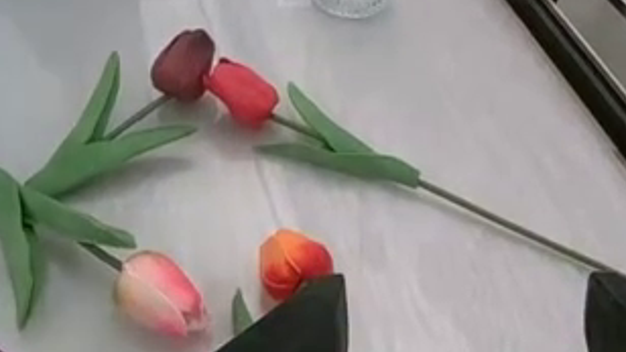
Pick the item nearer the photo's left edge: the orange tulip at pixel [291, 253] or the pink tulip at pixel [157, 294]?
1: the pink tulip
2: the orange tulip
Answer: 1
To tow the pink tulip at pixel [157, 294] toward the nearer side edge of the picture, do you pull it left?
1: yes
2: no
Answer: 1
